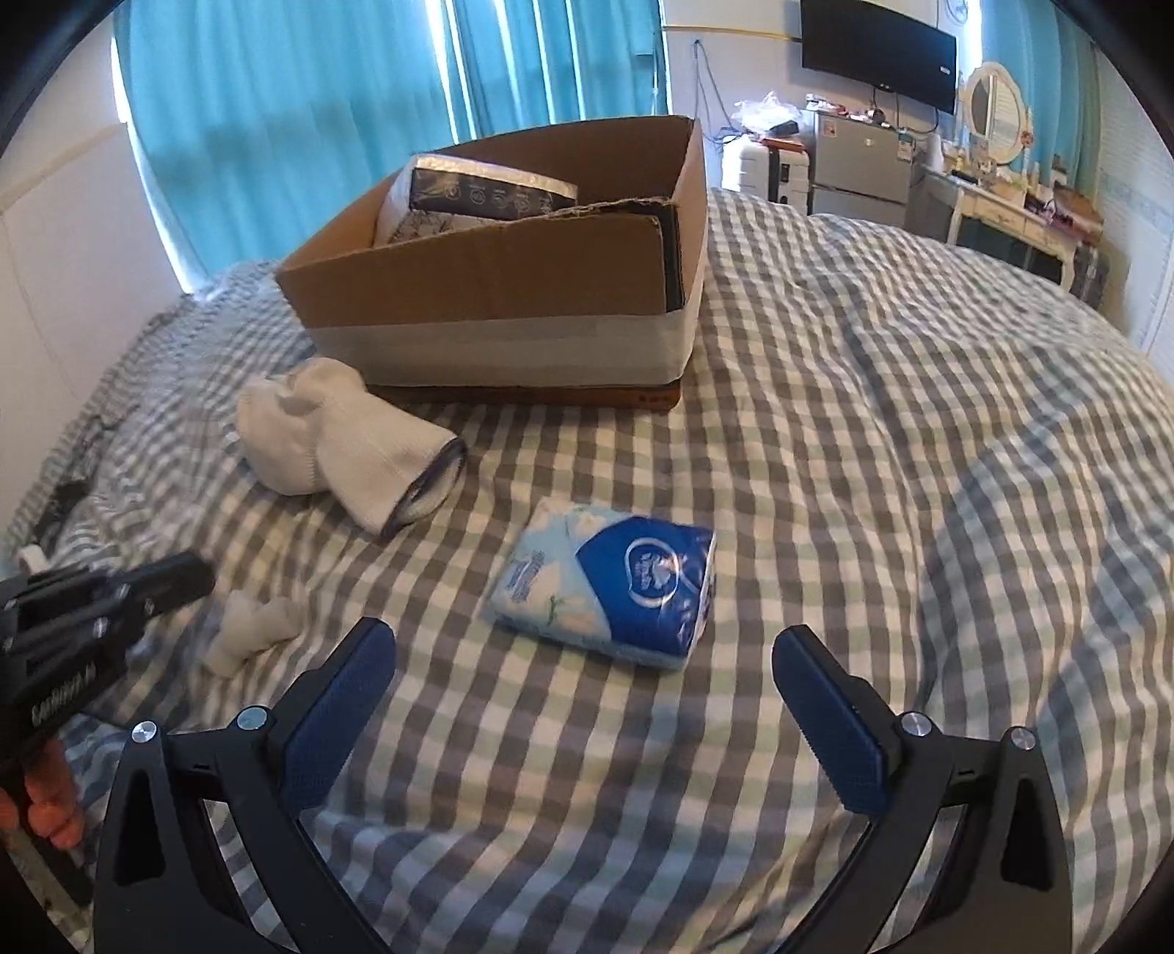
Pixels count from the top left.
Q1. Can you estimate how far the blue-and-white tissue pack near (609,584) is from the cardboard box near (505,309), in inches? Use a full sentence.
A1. The distance of the cardboard box near (505,309) from the blue-and-white tissue pack near (609,584) is about 4.8 in.

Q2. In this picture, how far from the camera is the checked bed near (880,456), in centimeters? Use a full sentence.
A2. The checked bed near (880,456) lies at roughly 19.9 cm from the camera.

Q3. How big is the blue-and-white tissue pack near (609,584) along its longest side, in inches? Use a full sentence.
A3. The physical length of the blue-and-white tissue pack near (609,584) comes to roughly 2.9 in.

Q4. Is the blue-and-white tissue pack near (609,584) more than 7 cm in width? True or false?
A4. False.

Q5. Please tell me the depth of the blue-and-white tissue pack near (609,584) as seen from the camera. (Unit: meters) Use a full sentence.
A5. In camera coordinates, the blue-and-white tissue pack near (609,584) has a depth of 0.151 m.

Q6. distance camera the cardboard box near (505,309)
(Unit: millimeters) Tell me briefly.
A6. The depth of the cardboard box near (505,309) is 181 mm.

